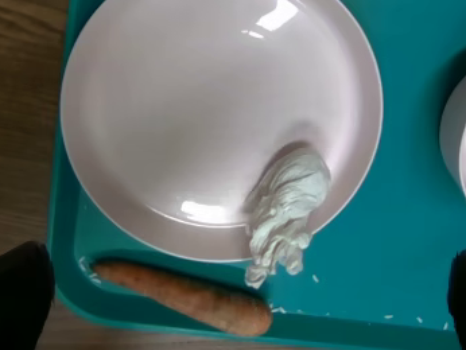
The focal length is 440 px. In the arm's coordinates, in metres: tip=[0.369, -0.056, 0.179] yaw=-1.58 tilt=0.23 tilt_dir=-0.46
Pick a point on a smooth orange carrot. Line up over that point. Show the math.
Smooth orange carrot: pixel (229, 310)
Where the gripper would land: (221, 96)
Error right in the image ≈ 0.003 m
Error up in the image ≈ -0.141 m
Image right, in the arm's axes = (cos(yaw), sin(yaw)) = (cos(-1.58), sin(-1.58)) = (-0.009, -1.000)
Image up, in the arm's axes = (-sin(yaw), cos(yaw)) = (1.000, -0.009)
Move = error right * image right + error up * image up = 0.003 * (-0.009, -1.000) + (-0.141) * (1.000, -0.009) = (-0.141, -0.002) m
Goal = tip + move = (0.369, -0.056) + (-0.141, -0.002) = (0.228, -0.058) m
Distance to move = sqrt((-0.141)^2 + (-0.002)^2) = 0.141 m
Lined up before the move (within 0.02 m)? 0.141 >= 0.02, so no
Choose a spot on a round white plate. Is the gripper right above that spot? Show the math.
Round white plate: pixel (220, 74)
Where the gripper would land: (221, 96)
Error right in the image ≈ -0.001 m
Error up in the image ≈ 0.014 m
Image right, in the arm's axes = (cos(yaw), sin(yaw)) = (cos(-1.58), sin(-1.58)) = (-0.009, -1.000)
Image up, in the arm's axes = (-sin(yaw), cos(yaw)) = (1.000, -0.009)
Move = error right * image right + error up * image up = -0.001 * (-0.009, -1.000) + 0.014 * (1.000, -0.009) = (0.014, 0.001) m
Goal = tip + move = (0.369, -0.056) + (0.014, 0.001) = (0.383, -0.055) m
Distance to move = sqrt(0.014^2 + 0.001^2) = 0.014 m
Lined up (within 0.02 m)? 0.014 < 0.02, so yes
